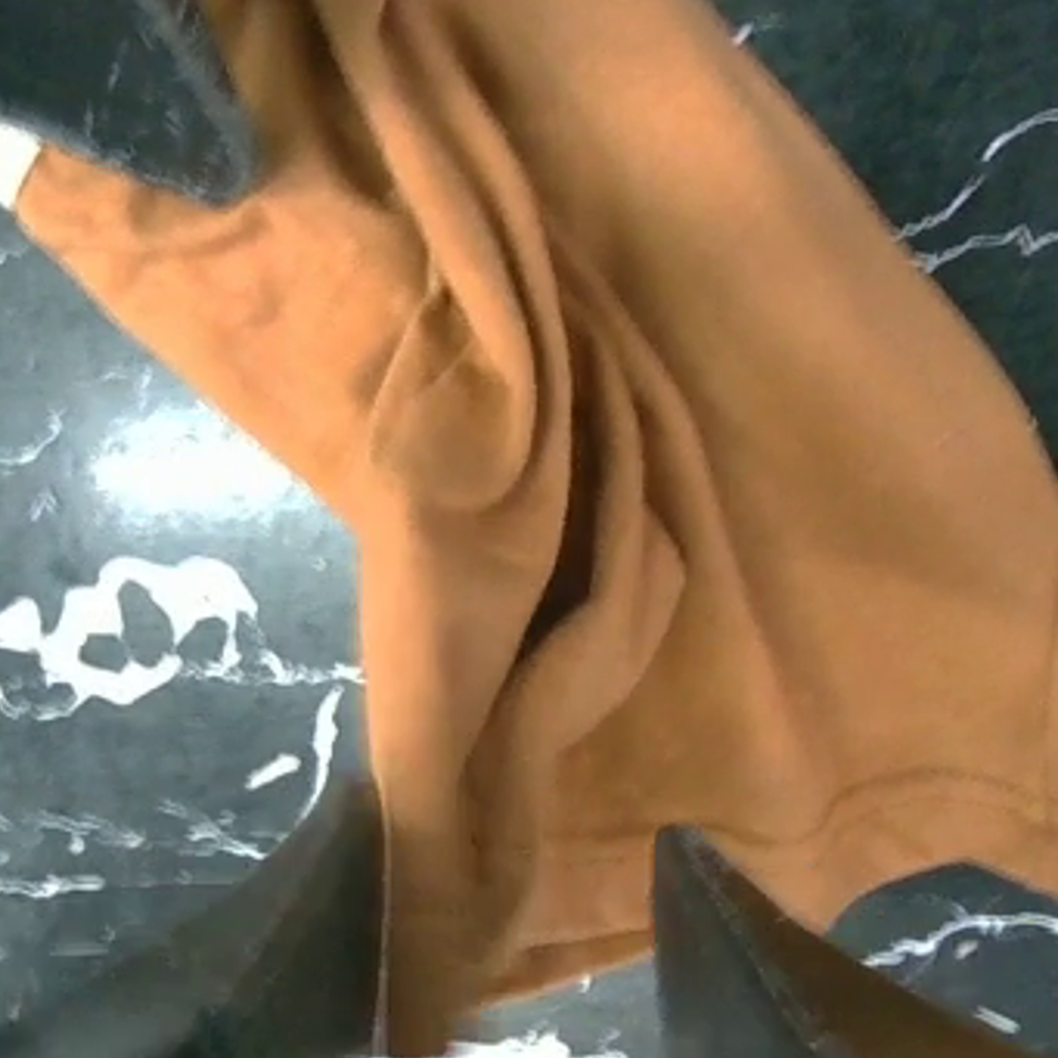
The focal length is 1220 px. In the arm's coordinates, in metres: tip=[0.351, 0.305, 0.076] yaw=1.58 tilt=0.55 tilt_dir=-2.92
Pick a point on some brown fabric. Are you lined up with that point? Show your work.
Brown fabric: pixel (730, 560)
Spot straight below the gripper: (517, 799)
Offset right in the image ≈ 0.028 m
Offset up in the image ≈ 0.026 m
Image right, in the arm's axes = (cos(yaw), sin(yaw)) = (cos(1.58), sin(1.58)) = (-0.009, 1.000)
Image up, in the arm's axes = (-sin(yaw), cos(yaw)) = (-1.000, -0.009)
Move = offset right × image right + offset up × image up = 0.028 × (-0.009, 1.000) + 0.026 × (-1.000, -0.009) = (-0.026, 0.028) m
Target = tip + move = (0.351, 0.305) + (-0.026, 0.028) = (0.325, 0.333) m
Length of the move = √((-0.026)² + 0.028²) = 0.038 m
Lined up (within 0.02 m)? 0.038 ≥ 0.02, so no
